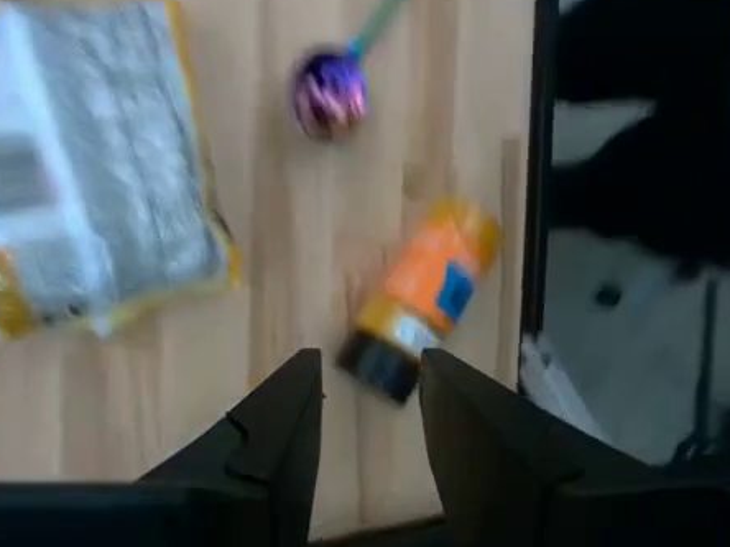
1. whats closer to the camera the yellow ramen packet at [60, 163] or the orange spice bottle at [421, 296]
yellow ramen packet
2. Estimate the distance from the camera to the surface at [234, 395]. Measure in mm.
270
3. What is the depth separation between the surface at [196, 176] and the surface at [252, 35], the farther of the two in mm?
41
